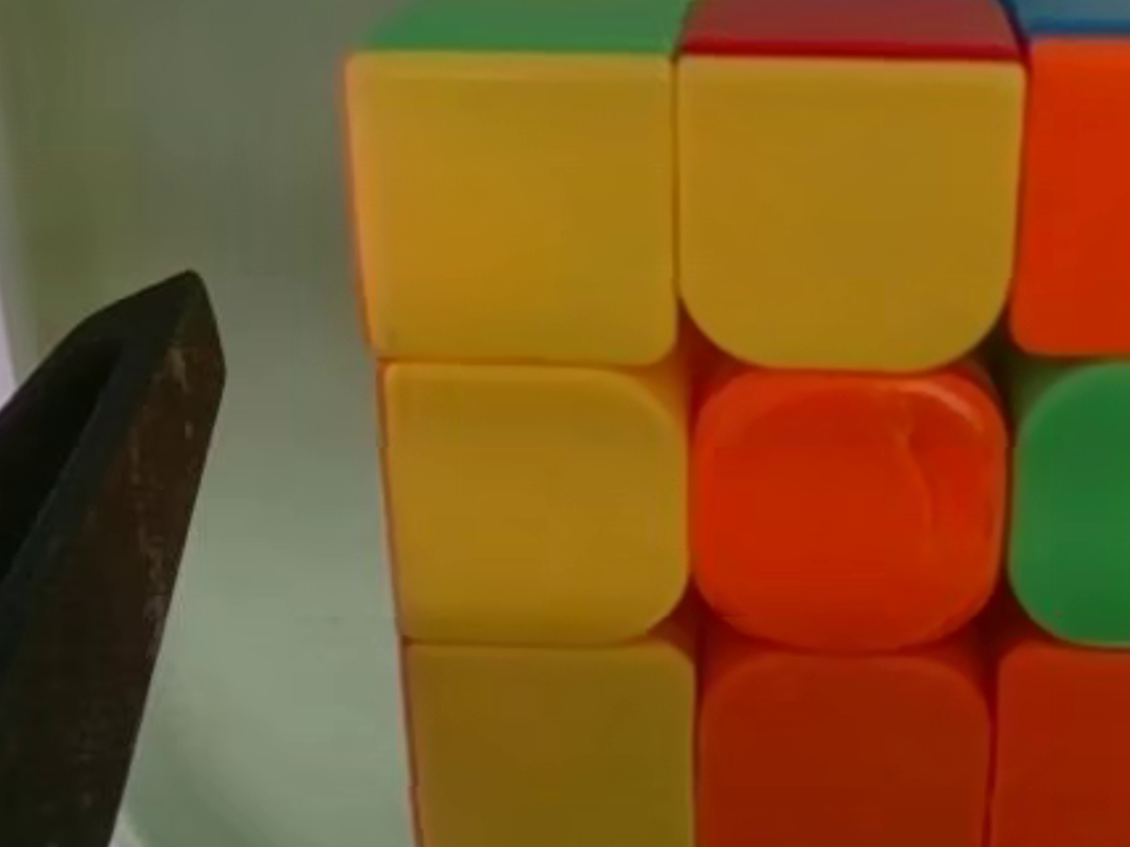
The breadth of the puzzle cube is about 2 cm.
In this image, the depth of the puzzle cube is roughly 10 cm.
